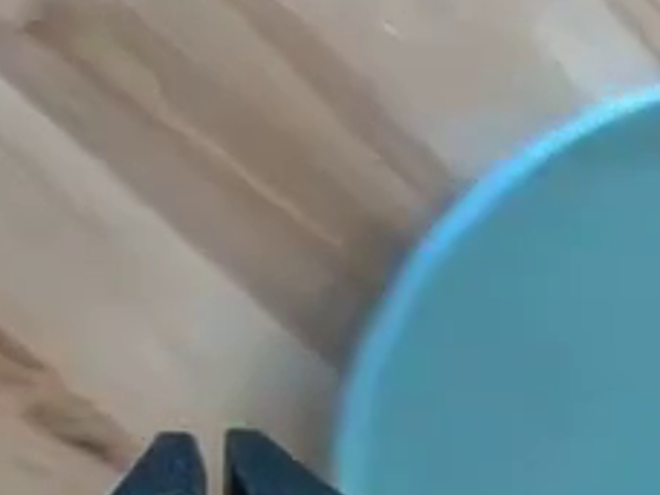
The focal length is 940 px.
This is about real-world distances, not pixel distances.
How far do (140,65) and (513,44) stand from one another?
88 millimetres

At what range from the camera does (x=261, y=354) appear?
0.229 meters

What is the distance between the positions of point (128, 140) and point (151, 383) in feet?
0.191

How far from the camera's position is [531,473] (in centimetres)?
25.4

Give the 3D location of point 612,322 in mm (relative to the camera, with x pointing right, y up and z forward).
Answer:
(68, -19, 254)

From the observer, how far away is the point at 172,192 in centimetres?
21.7

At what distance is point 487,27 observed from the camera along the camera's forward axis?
0.234 meters

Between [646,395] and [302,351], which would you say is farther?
[646,395]

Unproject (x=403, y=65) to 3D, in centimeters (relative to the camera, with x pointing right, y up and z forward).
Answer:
(1.6, 4.2, 22.9)

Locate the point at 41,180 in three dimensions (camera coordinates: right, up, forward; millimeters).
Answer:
(-66, 16, 208)

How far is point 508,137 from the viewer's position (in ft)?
0.785

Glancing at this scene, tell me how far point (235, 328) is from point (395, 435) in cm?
5.0

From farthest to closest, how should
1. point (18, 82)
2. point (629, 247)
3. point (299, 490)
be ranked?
point (629, 247) → point (18, 82) → point (299, 490)

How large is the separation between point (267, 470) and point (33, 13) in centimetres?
14.6

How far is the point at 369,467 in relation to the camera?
0.788ft

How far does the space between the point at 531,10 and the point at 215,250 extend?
9.2cm

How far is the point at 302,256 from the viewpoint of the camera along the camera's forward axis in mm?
229

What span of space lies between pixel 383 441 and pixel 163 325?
64 millimetres

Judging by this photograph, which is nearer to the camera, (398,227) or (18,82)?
(18,82)

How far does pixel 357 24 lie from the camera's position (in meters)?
0.225

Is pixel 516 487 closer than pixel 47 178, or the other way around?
pixel 47 178

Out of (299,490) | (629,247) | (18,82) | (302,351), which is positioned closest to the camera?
(299,490)

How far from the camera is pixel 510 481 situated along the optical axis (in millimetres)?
253
